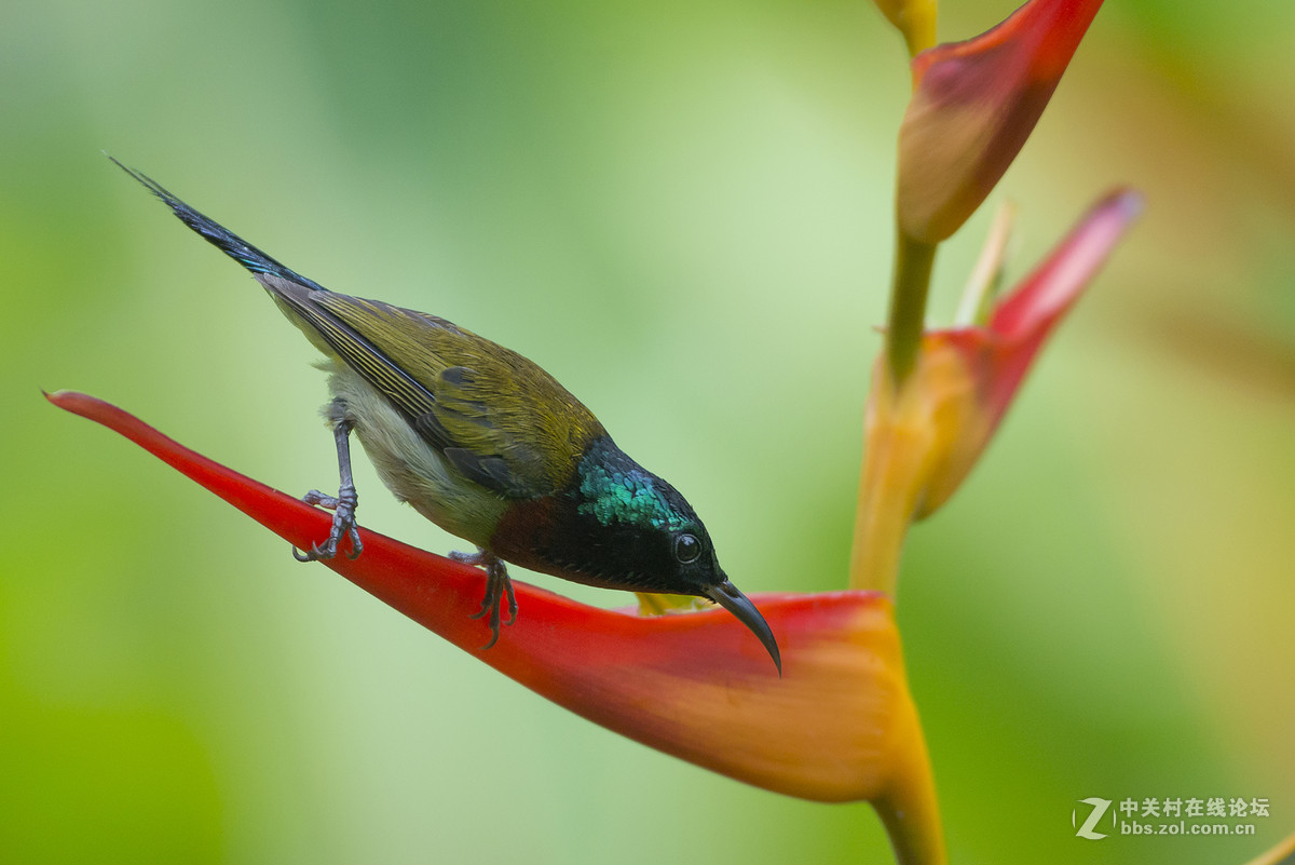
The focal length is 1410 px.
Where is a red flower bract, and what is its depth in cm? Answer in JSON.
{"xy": [650, 657], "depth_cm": 16.2}
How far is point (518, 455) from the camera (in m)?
0.17
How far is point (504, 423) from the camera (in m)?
0.17
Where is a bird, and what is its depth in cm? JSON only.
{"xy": [481, 453], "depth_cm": 17.0}
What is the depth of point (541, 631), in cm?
15.9
